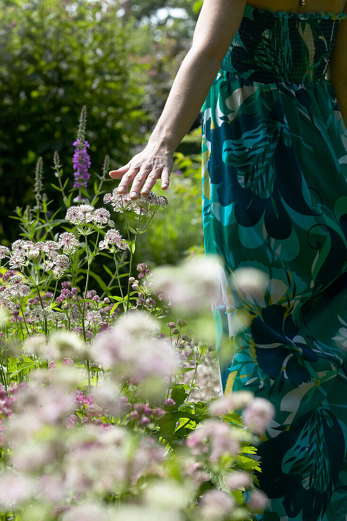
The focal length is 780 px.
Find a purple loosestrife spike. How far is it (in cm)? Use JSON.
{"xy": [81, 154], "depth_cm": 223.1}
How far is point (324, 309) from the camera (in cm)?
182.5
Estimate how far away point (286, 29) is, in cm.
178.3
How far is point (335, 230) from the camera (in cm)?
181.1
